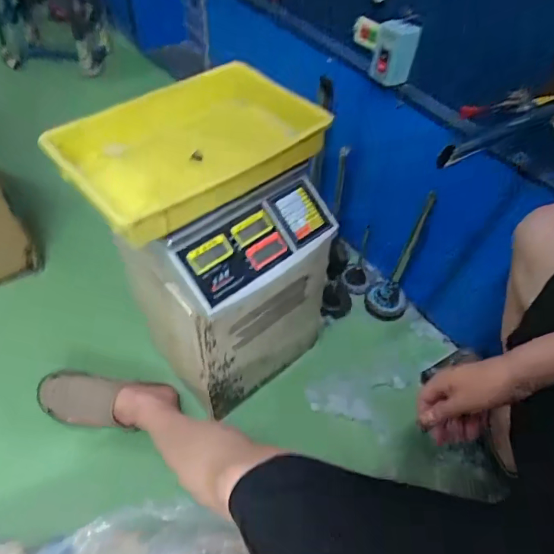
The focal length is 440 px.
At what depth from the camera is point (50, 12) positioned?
5.418 feet

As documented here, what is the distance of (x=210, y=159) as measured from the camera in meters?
0.695

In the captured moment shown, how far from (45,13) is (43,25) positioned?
2.79 inches

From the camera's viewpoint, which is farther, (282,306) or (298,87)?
(298,87)

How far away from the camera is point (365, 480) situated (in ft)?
1.721

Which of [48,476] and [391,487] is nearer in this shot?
[391,487]

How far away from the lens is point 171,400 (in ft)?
2.945

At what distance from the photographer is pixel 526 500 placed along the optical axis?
466 millimetres

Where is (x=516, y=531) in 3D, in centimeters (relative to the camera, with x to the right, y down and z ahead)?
(24.3, 25.7, 45.0)

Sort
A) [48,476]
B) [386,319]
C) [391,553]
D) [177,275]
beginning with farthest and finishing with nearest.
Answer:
[386,319] → [48,476] → [177,275] → [391,553]

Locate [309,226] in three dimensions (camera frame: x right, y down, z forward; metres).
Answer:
(0.050, -0.078, 0.694)

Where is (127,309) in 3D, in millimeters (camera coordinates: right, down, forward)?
(-318, 70, 948)

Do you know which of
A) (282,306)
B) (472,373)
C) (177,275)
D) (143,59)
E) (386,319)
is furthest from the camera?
(143,59)

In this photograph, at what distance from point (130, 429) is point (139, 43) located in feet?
6.395

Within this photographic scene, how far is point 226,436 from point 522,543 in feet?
1.283

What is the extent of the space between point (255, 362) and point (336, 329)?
306 millimetres

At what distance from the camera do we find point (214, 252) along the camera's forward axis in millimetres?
627

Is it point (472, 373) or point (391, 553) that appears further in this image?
point (472, 373)

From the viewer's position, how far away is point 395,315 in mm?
1125

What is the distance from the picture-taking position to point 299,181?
696 millimetres

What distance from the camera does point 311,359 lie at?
41.96 inches

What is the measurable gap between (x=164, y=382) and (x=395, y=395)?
1.660 feet

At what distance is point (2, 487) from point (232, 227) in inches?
29.16
